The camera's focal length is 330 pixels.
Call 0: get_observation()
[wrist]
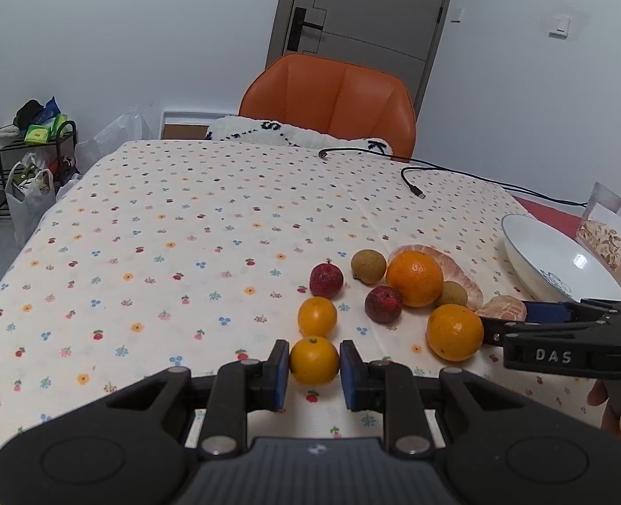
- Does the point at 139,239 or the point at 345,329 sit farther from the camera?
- Farther: the point at 139,239
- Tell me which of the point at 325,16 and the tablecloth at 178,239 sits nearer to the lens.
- The tablecloth at 178,239, by the look of it.
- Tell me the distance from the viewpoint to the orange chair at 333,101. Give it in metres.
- Estimated at 0.876 m.
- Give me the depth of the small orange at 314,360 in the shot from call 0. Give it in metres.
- Looks like 0.142 m.
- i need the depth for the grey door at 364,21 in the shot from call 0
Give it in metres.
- Roughly 1.384 m from the viewpoint.
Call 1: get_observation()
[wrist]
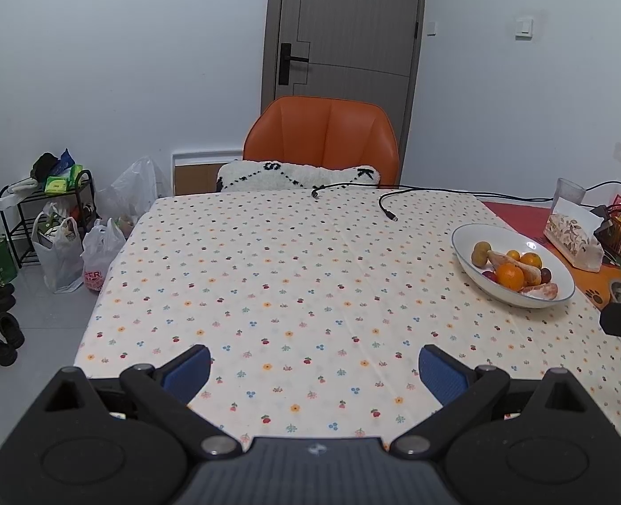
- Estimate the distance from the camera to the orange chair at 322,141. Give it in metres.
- About 1.031 m.
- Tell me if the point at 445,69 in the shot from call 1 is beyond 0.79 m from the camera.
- yes
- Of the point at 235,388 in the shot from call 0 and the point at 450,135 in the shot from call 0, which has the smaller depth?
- Going with the point at 235,388 in the shot from call 0.
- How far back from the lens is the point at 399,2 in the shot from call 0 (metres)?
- Approximately 1.334 m.
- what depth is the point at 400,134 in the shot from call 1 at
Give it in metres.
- Depth: 1.893 m.
